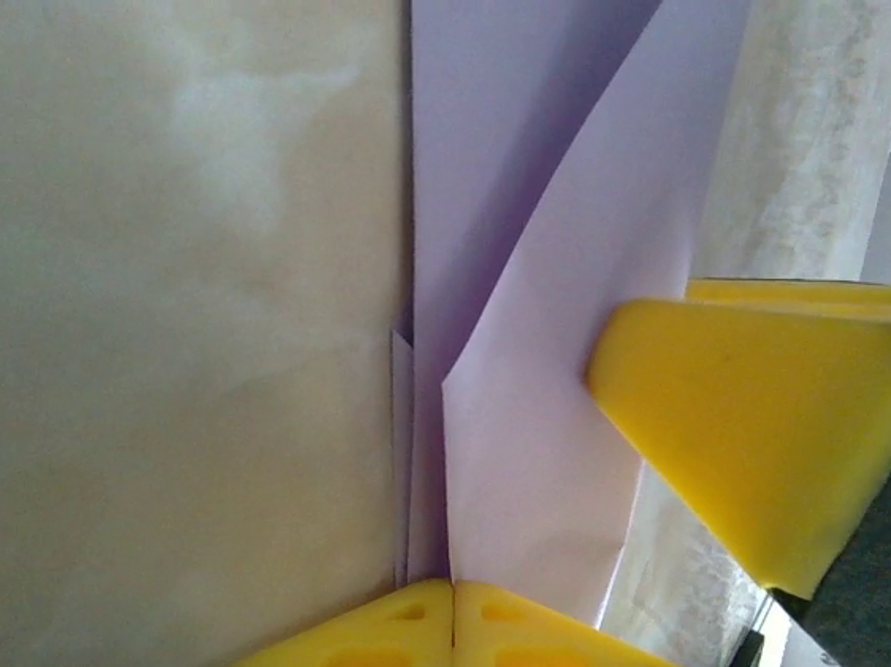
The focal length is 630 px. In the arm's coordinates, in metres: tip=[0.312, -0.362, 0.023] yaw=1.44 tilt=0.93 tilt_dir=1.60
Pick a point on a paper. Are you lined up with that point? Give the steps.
Paper: pixel (541, 471)
Where the gripper would land if lowered vertically: (420, 596)
Offset right in the picture ≈ 0.020 m
Offset up in the picture ≈ 0.017 m
Picture right, in the arm's axes = (cos(yaw), sin(yaw)) = (cos(1.44), sin(1.44)) = (0.130, 0.991)
Picture up, in the arm's axes = (-sin(yaw), cos(yaw)) = (-0.991, 0.130)
Move = offset right × picture right + offset up × picture up = 0.020 × (0.130, 0.991) + 0.017 × (-0.991, 0.130) = (-0.014, 0.022) m
New position = tip + move = (0.312, -0.362) + (-0.014, 0.022) = (0.298, -0.340) m
Distance to move = √((-0.014)² + 0.022²) = 0.026 m
Lined up (within 0.02 m)? 0.026 ≥ 0.02, so no
